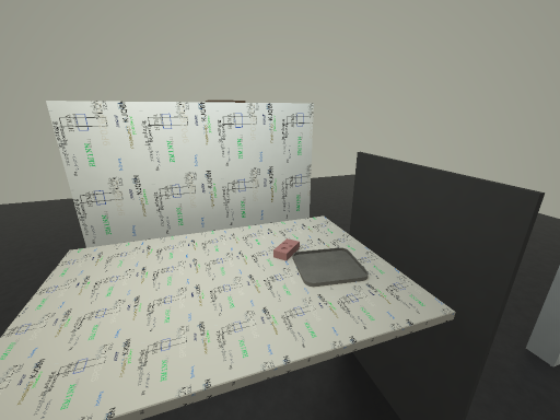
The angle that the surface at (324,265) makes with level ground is 0°.
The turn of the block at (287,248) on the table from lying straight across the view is 61°.
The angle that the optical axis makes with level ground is 20°.
